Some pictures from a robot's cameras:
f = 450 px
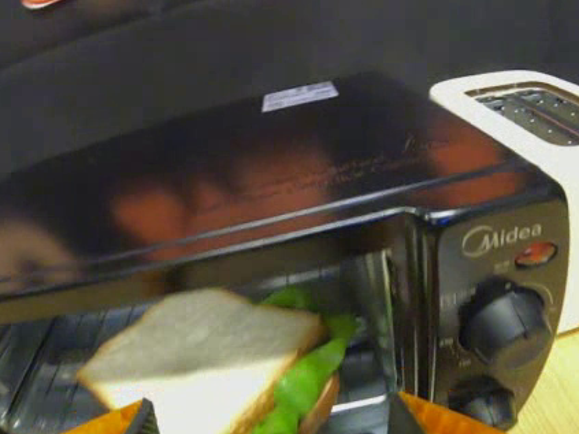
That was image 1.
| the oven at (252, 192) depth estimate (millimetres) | 148 |
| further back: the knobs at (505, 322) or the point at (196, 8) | point at (196, 8) |
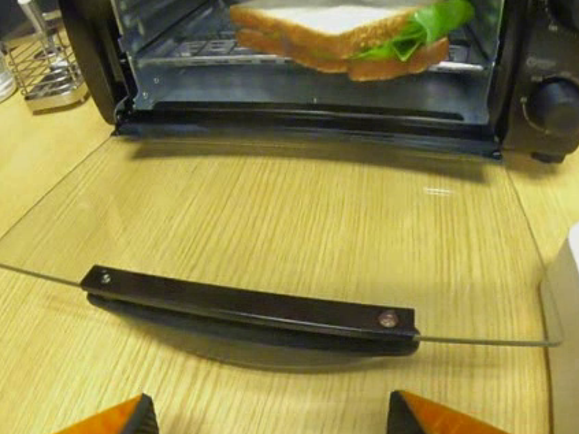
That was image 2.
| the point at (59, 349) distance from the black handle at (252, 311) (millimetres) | 121 |
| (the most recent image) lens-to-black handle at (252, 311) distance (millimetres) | 166 |
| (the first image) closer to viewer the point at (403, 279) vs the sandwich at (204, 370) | point at (403, 279) |
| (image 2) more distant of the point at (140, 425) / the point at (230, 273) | point at (230, 273) |
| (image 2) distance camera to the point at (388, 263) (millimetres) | 234 |
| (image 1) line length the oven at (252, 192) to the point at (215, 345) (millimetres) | 91 |
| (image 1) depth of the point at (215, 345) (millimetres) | 193 |
